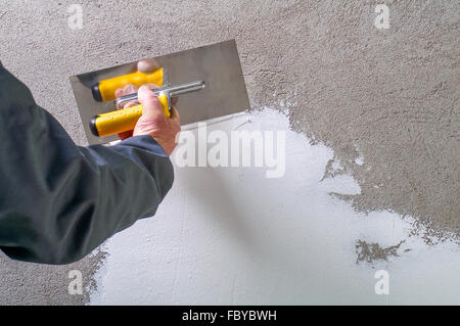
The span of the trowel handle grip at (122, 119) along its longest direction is 0.121 metres.
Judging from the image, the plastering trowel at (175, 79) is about 0.269 metres long.
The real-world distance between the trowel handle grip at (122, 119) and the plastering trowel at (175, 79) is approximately 0.125 metres.
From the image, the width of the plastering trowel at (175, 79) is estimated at 0.117 metres.
